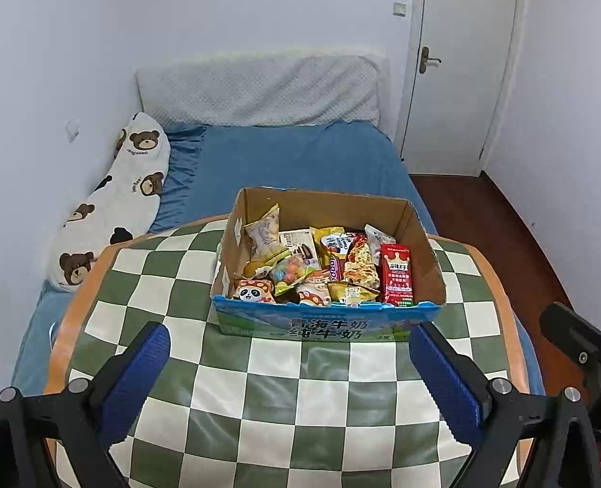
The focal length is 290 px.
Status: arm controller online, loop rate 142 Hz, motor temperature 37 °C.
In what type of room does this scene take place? The scene takes place in a bedroom.
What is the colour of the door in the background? White
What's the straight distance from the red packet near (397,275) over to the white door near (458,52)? 1860 mm
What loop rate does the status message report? The status message reports a loop rate of 142 Hz.
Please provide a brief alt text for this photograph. An open cardboard box of packaged snacks rests on a table in front of a bed, with robotic grippers in the foreground.
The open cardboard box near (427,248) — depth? 489 mm
